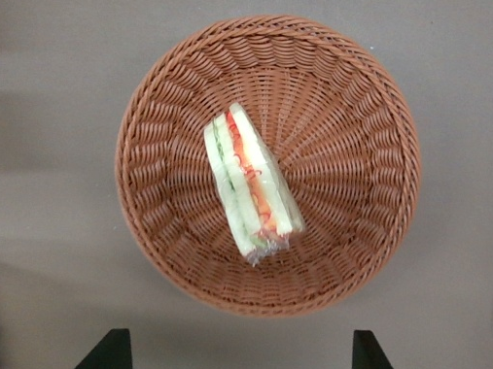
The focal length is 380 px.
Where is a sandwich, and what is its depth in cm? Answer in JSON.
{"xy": [251, 185], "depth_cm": 31.7}
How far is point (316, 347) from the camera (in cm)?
47.3
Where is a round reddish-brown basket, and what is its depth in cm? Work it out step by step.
Pixel: (158, 112)
Endpoints: (116, 184), (418, 149)
Size in the image = √((418 − 116)² + (184 − 149)²) = 304 px
Physical size ≈ 28.9 cm
Depth = focal length × physical size ÷ size in the image = 380 × 28.9 ÷ 304 = 36.1 cm
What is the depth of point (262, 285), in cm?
41.9
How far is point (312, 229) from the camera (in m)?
0.415
